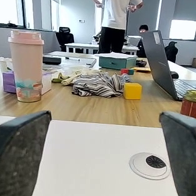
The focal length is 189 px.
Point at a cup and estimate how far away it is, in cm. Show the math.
Location: (27, 64)
Edge pixels: (26, 31), (26, 102)
Apparent size = 102 − 31 = 71 px
Physical size ≈ 18.3 cm
Depth = focal length × physical size ÷ apparent size = 189 × 18.3 ÷ 71 = 48.7 cm
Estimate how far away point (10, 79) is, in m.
0.571
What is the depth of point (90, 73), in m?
0.728
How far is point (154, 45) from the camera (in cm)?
68.1
